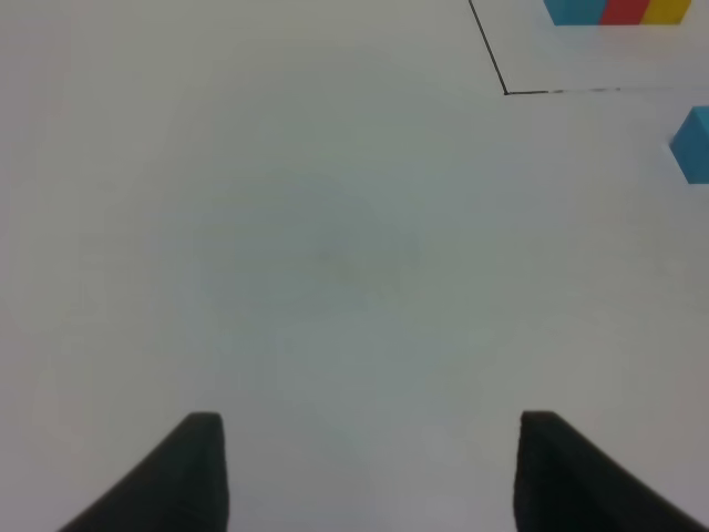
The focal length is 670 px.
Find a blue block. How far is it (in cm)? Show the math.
Pixel: (690, 143)
Opposite edges: (689, 113), (689, 182)
Apparent size = 182 - 113 = 69 px
True size ≈ 5.0 cm
Depth = focal length · true size / apparent size = 670 · 5.0 / 69 = 48.6 cm
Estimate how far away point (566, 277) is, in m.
0.445
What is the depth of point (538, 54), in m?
0.583
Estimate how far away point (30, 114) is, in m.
0.492
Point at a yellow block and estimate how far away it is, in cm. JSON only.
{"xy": [656, 16], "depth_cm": 61.8}
